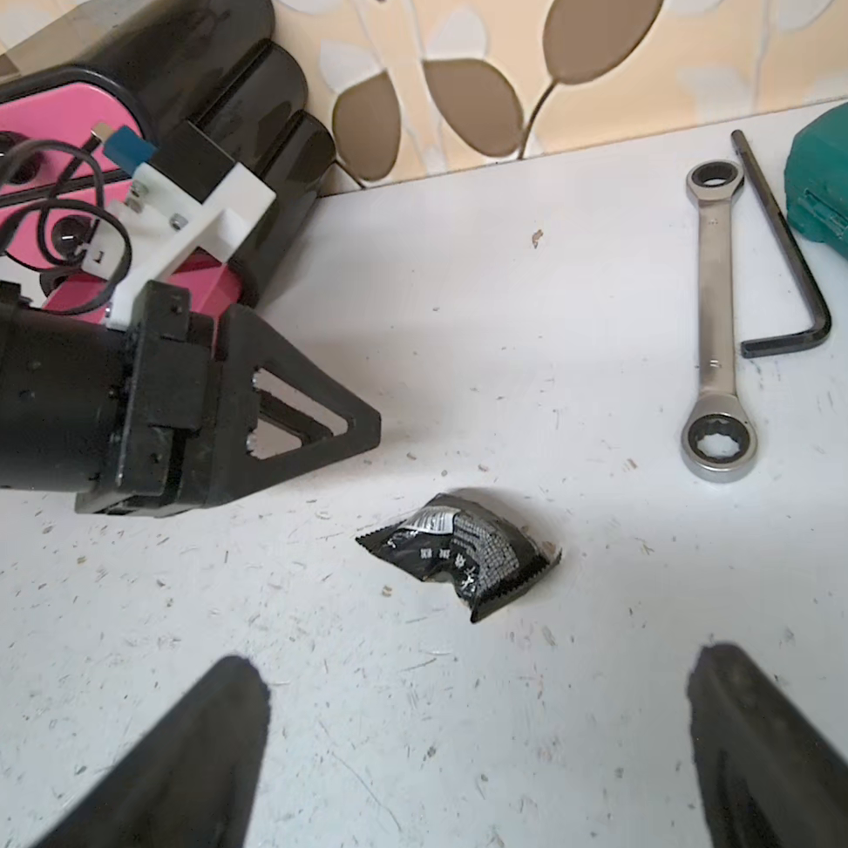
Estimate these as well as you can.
the wrench L-R distance from jaws ... Right by 4.7 in.
TCP lateral offset to the black cookie packet ... Left by 0.2 in.
the wrench approach depth from the jaw tips ... 6.9 in.
axial distance tip to the black cookie packet ... 5.2 in.
